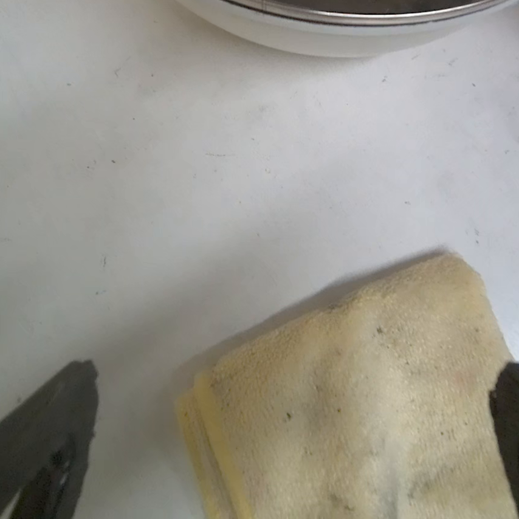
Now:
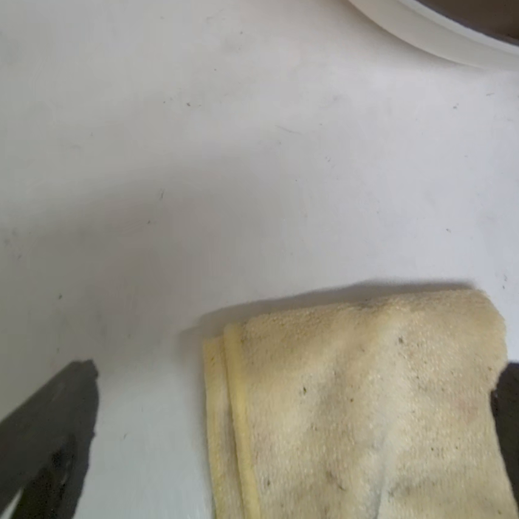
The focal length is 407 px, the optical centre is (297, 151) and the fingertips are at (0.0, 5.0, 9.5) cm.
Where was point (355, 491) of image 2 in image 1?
[363, 507]
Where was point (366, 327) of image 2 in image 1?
[339, 328]
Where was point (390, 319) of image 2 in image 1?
[362, 312]
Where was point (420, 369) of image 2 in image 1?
[408, 353]
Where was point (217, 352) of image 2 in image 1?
[190, 404]
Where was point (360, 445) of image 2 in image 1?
[357, 455]
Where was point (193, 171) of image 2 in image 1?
[132, 225]
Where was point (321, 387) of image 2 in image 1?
[305, 406]
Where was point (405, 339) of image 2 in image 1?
[383, 328]
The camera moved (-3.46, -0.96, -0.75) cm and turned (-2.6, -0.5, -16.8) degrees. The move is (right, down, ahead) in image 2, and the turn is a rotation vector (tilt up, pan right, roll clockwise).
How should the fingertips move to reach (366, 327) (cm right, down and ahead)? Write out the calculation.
In image 1: (339, 328)
Lens distortion: small
Without the rotation = (339, 328) rotated by (2.6, 0.5, 16.8) degrees = (292, 312)
Shift in x = 292 − 366 = -74 px
Pixels from centre = 292 − 297 = -5 px
Depth = (focal length × move right − pixels from centre × move ahead) / shift = (407 × (-3.46) − (-5) × (-0.75)) / (-74) = (-1408.22 − 3.75) / (-74) = -1411.97 / (-74) = 19.1 cm
Right of the camera ≈ 3.3 cm
Down from the camera ≈ 7.7 cm
From the fingertips = (right, down, depth) − fingertips = (3.3, 7.7, 19.1) − (0.0, 5.0, 9.5) = (3.3, 2.7, 9.6) cm
Between the fingers? no
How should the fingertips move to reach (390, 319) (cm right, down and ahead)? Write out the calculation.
In image 1: (362, 312)
Lens distortion: small
Without the rotation = (362, 312) rotated by (2.6, 0.5, 16.8) degrees = (319, 304)
Shift in x = 319 − 390 = -71 px
Pixels from centre = 319 − 297 = 22 px
Depth = (focal length × move right − pixels from centre × move ahead) / shift = (407 × (-3.46) − 22 × (-0.75)) / (-71) = (-1408.22 − (-16.5)) / (-71) = -1391.72 / (-71) = 19.6 cm
Right of the camera ≈ 4.5 cm
Down from the camera ≈ 7.6 cm
From the fingertips = (right, down, depth) − fingertips = (4.5, 7.6, 19.6) − (0.0, 5.0, 9.5) = (4.5, 2.6, 10.1) cm
Between the fingers? no
